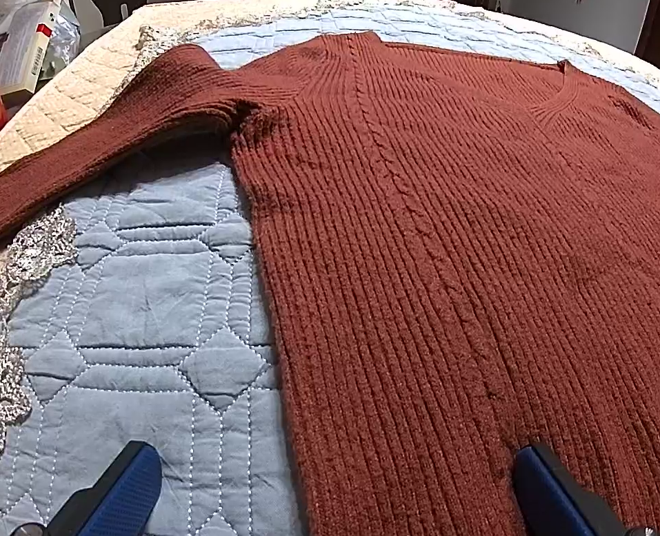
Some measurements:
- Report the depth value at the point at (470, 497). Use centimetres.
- Around 9.2 centimetres
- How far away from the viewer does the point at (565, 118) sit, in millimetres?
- Around 253 millimetres
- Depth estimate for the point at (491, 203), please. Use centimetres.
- Around 17.3 centimetres
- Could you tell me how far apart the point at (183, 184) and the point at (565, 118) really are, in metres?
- Around 0.250 metres
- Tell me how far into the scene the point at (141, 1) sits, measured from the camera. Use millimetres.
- Around 663 millimetres
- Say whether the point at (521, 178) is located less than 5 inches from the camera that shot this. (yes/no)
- No
